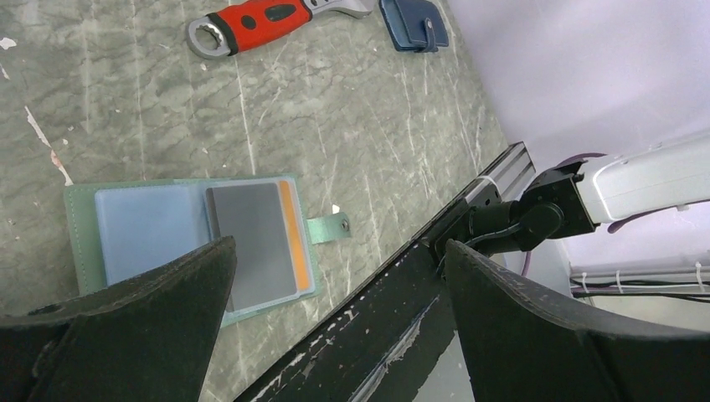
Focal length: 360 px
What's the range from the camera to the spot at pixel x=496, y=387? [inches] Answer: The camera is separated from the spot at pixel x=496, y=387 by 3.7 in.
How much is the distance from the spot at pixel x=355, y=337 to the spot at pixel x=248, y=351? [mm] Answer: As the crow flies, the spot at pixel x=355, y=337 to the spot at pixel x=248, y=351 is 101 mm.
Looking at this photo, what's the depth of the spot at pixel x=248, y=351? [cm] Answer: From the lens, the spot at pixel x=248, y=351 is about 25.6 cm away.
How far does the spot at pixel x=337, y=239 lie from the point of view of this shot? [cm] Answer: From the viewpoint of this photo, the spot at pixel x=337, y=239 is 33.1 cm away.
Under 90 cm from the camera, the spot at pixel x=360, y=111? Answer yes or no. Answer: Yes.
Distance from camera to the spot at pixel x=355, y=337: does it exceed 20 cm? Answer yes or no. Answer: Yes.
